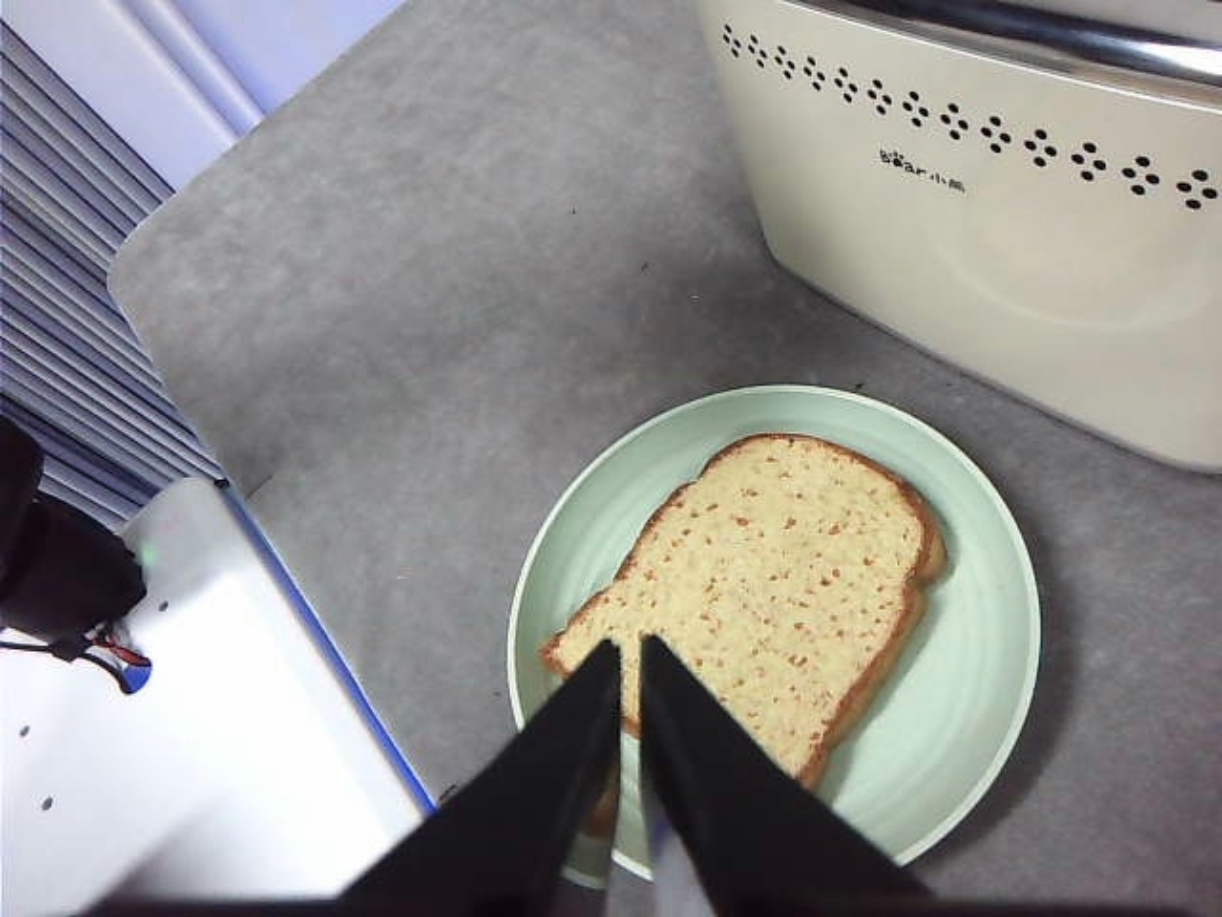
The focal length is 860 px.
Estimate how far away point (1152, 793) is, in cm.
27.2
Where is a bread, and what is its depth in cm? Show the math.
Location: (783, 568)
Opposite edges: (652, 516), (876, 691)
Size in the image = sqrt((876 - 652)^2 + (691 - 516)^2) = 284 px
Physical size ≈ 11.0 cm
Distance = focal length * physical size / size in the image = 860 * 11.0 / 284 = 33.3 cm
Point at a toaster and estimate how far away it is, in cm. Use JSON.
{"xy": [990, 176], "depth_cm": 25.4}
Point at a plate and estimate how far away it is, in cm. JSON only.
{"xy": [936, 736], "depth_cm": 30.1}
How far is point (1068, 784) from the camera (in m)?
0.28
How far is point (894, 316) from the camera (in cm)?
36.2
